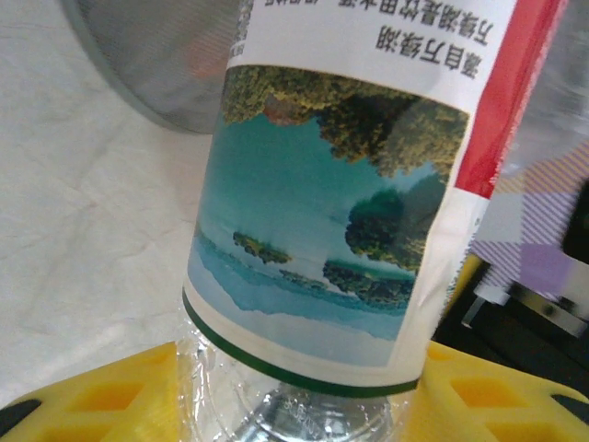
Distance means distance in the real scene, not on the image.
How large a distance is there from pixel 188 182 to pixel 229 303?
0.286m

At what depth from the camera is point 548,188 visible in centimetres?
57.2

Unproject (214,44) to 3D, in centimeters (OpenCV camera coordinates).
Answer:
(-4.1, -9.9, 20.1)

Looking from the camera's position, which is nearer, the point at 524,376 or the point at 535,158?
the point at 524,376

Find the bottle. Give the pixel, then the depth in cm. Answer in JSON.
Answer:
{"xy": [322, 230], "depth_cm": 5.6}

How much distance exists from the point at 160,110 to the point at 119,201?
0.077 metres

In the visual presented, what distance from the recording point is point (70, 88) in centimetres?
24.3

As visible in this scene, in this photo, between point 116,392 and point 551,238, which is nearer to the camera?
point 116,392

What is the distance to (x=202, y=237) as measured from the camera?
66mm

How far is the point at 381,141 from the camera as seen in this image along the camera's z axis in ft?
0.174

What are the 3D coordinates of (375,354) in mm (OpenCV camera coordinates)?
(15, 22, 60)

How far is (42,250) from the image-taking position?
23.3 centimetres

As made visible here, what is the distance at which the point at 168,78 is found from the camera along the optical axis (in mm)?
240

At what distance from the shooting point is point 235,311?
61 mm

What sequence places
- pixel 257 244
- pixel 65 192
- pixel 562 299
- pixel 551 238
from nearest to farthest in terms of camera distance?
1. pixel 257 244
2. pixel 562 299
3. pixel 65 192
4. pixel 551 238

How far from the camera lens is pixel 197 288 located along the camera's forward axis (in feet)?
0.218

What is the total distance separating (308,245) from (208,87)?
0.679 ft
